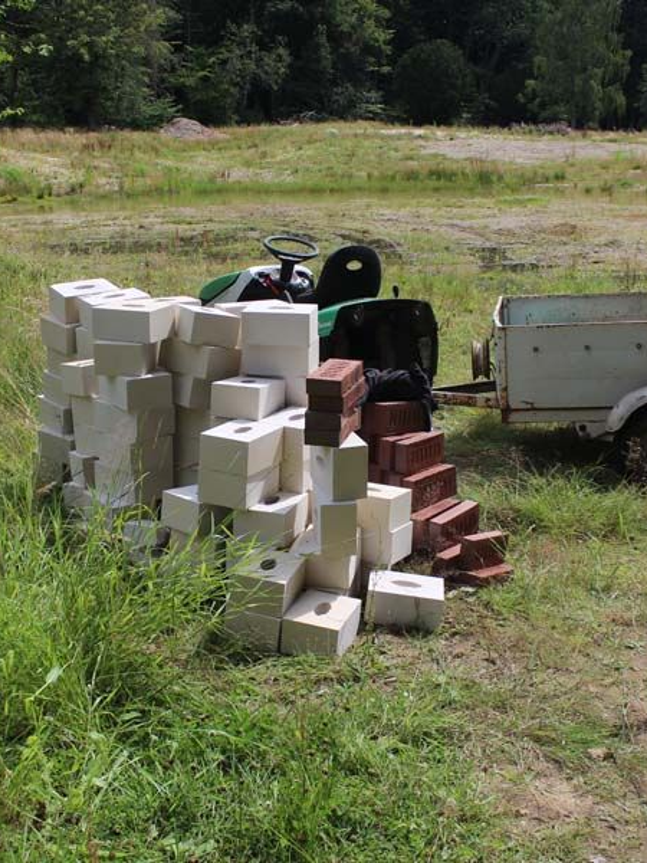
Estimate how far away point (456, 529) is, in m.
4.648
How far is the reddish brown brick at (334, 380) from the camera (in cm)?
379.5
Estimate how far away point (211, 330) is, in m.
4.273
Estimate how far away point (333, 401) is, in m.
3.803
